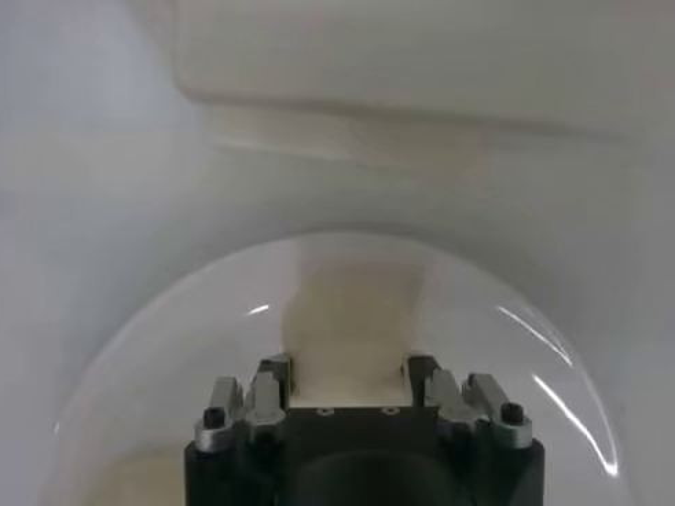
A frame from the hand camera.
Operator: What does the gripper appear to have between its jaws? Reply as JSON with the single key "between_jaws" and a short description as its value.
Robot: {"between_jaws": "a pale beige object"}
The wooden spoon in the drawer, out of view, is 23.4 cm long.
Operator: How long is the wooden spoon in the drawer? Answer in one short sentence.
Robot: The wooden spoon is 23.4 cm long.
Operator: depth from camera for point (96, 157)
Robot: 0.252 m
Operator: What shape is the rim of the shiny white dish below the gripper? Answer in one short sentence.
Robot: The rim of the dish is round.
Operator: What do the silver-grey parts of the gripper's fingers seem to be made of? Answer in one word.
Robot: Metal
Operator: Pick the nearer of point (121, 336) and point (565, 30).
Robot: point (121, 336)
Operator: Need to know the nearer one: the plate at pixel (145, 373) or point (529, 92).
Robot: the plate at pixel (145, 373)
